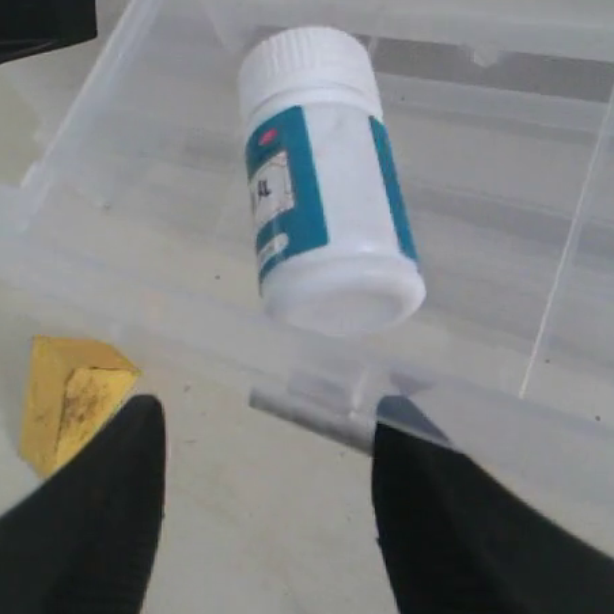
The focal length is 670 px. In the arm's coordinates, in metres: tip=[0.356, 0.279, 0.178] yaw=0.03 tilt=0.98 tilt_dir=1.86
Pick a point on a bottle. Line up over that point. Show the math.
Bottle: pixel (321, 184)
Where the gripper would land: (431, 584)
Error right in the image ≈ 0.018 m (as if seen from straight overhead; perspective puts the point's pixel left of the landing spot)
Error up in the image ≈ 0.032 m
Image right, in the arm's axes = (cos(yaw), sin(yaw)) = (cos(0.03), sin(0.03)) = (1.000, 0.030)
Image up, in the arm's axes = (-sin(yaw), cos(yaw)) = (-0.030, 1.000)
Move = error right × image right + error up × image up = 0.018 × (1.000, 0.030) + 0.032 × (-0.030, 1.000) = (0.017, 0.033) m
Target = tip + move = (0.356, 0.279) + (0.017, 0.033) = (0.373, 0.312) m
Length of the move = √(0.017² + 0.033²) = 0.037 m
Already lined up (within 0.02 m)? 0.037 ≥ 0.02, so no
